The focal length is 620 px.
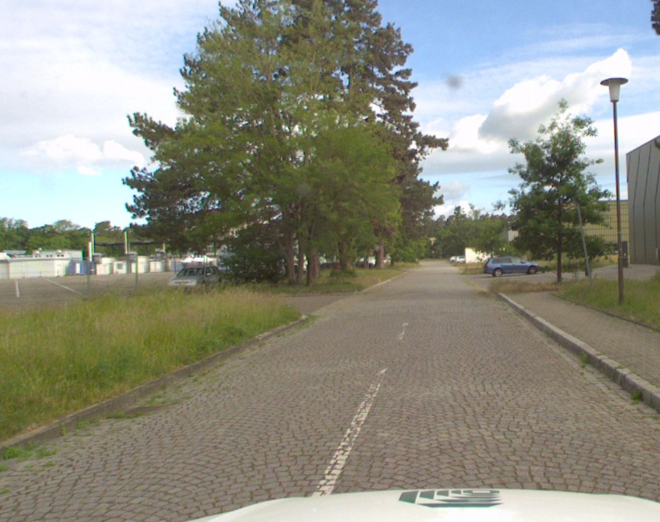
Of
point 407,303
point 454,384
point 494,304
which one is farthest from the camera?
point 407,303

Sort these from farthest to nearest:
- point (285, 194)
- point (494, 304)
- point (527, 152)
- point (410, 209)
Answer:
point (410, 209)
point (285, 194)
point (527, 152)
point (494, 304)

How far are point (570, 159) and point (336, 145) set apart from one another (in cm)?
1083

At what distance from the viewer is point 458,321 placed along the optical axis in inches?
575

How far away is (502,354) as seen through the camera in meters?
9.48

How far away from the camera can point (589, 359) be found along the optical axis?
863cm

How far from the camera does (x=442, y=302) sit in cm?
2062

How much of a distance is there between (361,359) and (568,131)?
17584 mm

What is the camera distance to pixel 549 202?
24.5 metres

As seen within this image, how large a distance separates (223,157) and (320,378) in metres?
26.7

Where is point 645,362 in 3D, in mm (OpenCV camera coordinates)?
(4083, 1305, 7372)

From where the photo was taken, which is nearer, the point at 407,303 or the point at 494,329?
the point at 494,329

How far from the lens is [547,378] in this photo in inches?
297

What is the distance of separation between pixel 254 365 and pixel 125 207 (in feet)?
102

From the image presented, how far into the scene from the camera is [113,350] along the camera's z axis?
9.84 metres

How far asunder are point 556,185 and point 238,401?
2107cm

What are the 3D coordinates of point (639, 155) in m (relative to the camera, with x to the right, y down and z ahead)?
(26.19, -8.85, 48.07)

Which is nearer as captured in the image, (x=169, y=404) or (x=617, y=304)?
(x=169, y=404)

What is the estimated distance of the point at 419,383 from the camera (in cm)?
743

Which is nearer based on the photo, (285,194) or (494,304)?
(494,304)

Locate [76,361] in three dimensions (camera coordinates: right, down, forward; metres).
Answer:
(-3.08, 1.25, 8.53)

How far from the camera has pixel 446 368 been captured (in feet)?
27.2

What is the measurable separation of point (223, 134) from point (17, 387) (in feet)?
78.0
